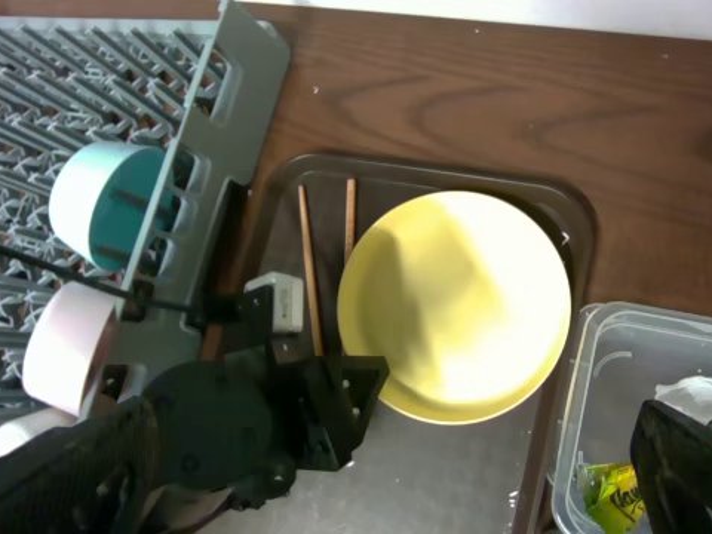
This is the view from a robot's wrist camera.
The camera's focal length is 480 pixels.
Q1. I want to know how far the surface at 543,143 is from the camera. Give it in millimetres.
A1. About 403 millimetres.

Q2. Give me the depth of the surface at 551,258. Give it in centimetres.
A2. The surface at 551,258 sits about 36.0 centimetres away.

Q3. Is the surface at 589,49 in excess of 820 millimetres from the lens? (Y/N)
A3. N

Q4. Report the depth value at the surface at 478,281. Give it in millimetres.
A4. I'd say 393 millimetres.

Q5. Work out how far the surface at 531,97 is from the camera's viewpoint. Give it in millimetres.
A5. The depth is 416 millimetres.

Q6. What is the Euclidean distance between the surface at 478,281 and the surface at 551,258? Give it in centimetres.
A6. Around 6.1 centimetres.

